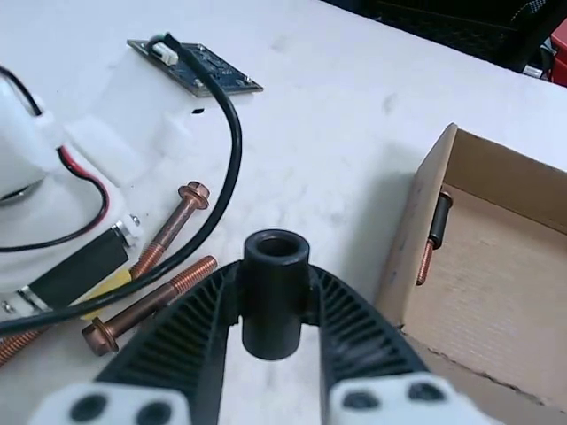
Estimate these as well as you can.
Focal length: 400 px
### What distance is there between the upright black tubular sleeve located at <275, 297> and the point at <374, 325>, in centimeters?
approx. 3.2 cm

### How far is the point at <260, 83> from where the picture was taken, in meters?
approx. 0.331 m

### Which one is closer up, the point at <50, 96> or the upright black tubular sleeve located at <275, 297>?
the upright black tubular sleeve located at <275, 297>

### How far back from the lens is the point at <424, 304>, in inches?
approx. 9.6 in

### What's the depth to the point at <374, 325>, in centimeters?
approx. 10.0 cm

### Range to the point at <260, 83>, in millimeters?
approx. 331 mm

